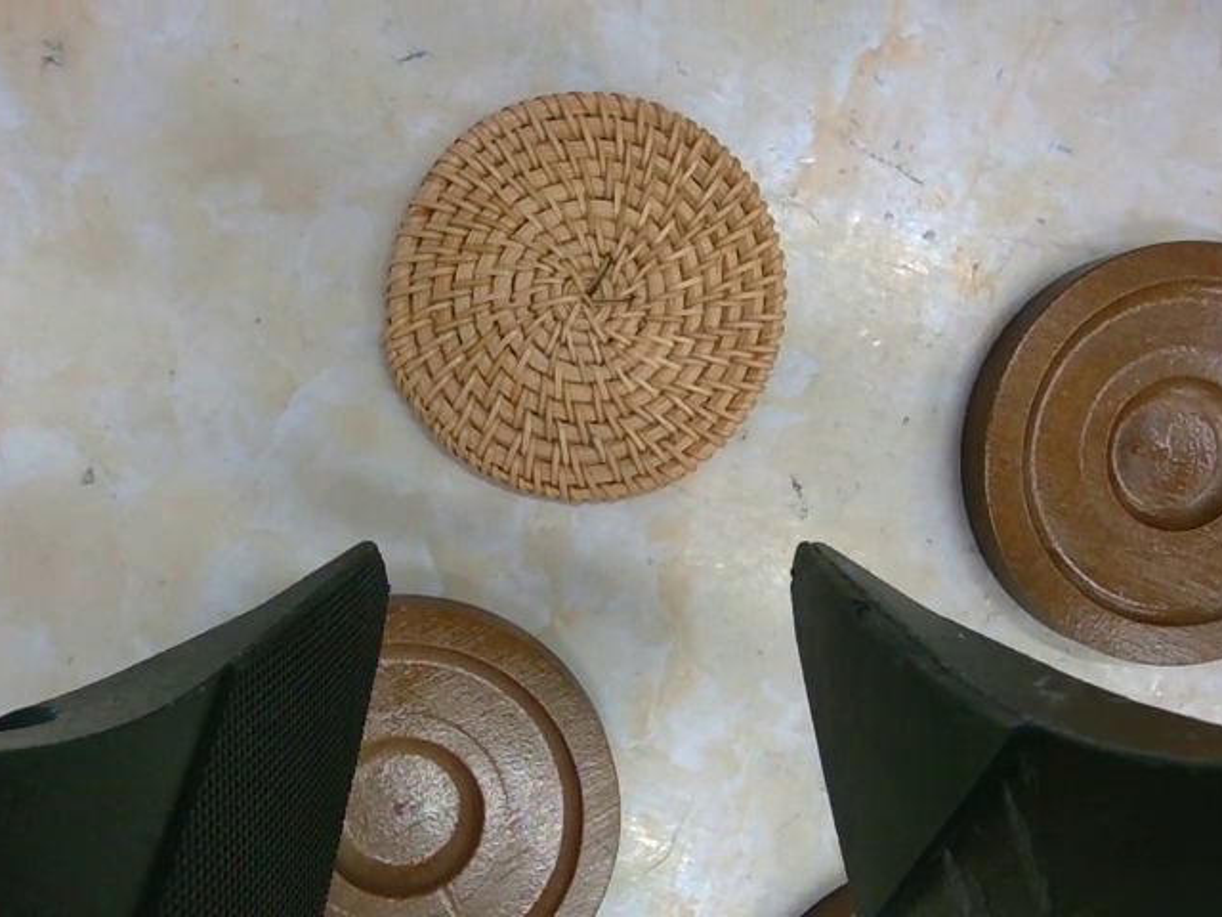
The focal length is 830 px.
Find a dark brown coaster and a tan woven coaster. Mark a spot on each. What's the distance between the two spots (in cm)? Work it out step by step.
Dark brown coaster: pixel (1173, 449), depth ≈ 21.5 cm
Tan woven coaster: pixel (583, 333), depth ≈ 20.2 cm
Offset across the image ≈ 15.8 cm
Depth offset = 21.5 - 20.2 = 1.3 cm
Total distance = sqrt(offset across the image^2 + depth offset^2) = sqrt(15.8^2 + 1.3^2) = 15.9 cm
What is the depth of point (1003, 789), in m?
0.075
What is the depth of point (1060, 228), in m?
0.215
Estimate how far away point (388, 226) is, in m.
0.202
